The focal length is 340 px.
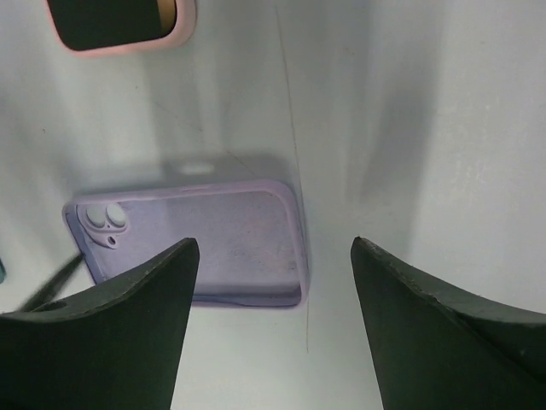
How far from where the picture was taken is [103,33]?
149mm

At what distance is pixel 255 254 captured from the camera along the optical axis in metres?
0.186

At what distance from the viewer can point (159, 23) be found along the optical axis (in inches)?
5.50

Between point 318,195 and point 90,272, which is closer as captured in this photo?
point 318,195

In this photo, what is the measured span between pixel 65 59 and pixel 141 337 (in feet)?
0.527

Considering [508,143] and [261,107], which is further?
[261,107]

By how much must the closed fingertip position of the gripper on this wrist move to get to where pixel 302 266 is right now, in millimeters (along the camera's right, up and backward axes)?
(15, -15, -31)

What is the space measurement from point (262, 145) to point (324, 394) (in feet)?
0.535

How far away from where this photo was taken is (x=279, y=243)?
179 mm

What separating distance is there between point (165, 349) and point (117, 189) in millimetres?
122

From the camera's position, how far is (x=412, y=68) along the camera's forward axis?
0.423 feet

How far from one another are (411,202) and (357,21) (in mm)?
78

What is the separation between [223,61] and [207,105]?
22 millimetres

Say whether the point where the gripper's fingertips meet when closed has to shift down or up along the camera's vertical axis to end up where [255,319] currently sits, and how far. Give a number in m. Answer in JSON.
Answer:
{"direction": "down", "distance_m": 0.052}

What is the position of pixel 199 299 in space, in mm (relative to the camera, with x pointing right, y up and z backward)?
(-50, -59, -214)

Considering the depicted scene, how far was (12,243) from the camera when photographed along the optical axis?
251 mm

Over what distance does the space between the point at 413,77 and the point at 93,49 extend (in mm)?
143

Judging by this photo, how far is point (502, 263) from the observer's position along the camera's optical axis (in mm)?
147

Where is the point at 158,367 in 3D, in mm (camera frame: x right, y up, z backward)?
(-36, -49, -100)

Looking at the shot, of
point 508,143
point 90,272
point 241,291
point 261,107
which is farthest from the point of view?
point 90,272

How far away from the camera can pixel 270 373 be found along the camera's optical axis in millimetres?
221

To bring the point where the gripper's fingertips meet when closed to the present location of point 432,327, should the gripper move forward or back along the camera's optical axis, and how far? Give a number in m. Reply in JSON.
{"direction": "back", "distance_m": 0.076}

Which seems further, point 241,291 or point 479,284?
point 241,291

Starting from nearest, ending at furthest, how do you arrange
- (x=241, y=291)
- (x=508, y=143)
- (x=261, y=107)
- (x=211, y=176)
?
(x=508, y=143) → (x=261, y=107) → (x=211, y=176) → (x=241, y=291)

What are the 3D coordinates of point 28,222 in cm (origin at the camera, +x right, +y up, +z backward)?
(-17.7, -1.1, -23.5)

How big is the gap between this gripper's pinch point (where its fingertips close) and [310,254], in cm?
3.3

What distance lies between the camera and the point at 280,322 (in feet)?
0.658
